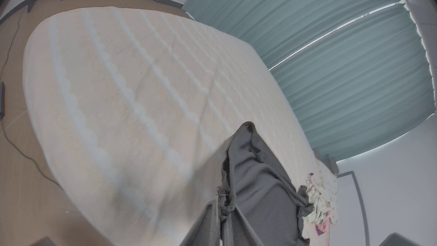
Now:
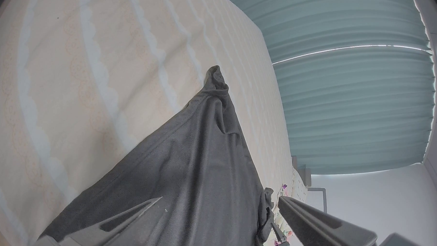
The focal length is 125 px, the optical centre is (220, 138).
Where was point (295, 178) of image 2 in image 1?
[321, 168]
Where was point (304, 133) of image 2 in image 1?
[317, 124]
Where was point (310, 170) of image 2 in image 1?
[334, 158]
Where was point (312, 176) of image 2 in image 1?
[338, 162]
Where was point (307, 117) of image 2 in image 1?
[316, 108]
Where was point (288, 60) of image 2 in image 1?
[282, 63]
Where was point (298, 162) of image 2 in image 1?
[320, 153]
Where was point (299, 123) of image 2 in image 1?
[311, 116]
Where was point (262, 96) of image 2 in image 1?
[270, 101]
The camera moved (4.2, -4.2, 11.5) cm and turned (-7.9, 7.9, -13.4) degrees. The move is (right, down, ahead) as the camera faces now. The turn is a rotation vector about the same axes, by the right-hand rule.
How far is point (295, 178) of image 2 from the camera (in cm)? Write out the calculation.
In image 1: (321, 168)
Lens distortion: too large to triangulate
Estimated depth ~ 131.1 cm
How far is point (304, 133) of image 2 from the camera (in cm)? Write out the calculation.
In image 1: (317, 124)
Lens distortion: too large to triangulate
Estimated depth ~ 147.4 cm
